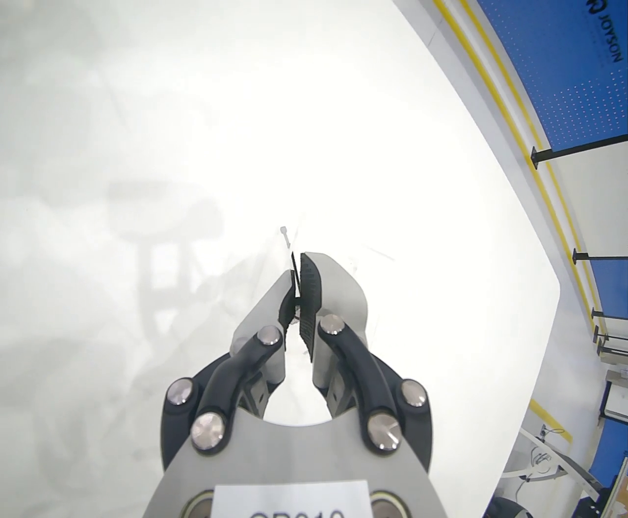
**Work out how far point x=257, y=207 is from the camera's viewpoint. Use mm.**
About 192 mm.

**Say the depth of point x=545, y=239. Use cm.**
Roughly 210.4 cm.

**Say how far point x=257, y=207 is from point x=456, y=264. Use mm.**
roughly 273 mm

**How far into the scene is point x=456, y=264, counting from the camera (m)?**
Depth: 0.317 m.

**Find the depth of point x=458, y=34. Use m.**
Maybe 1.324 m.

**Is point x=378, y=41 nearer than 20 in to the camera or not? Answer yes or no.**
Yes

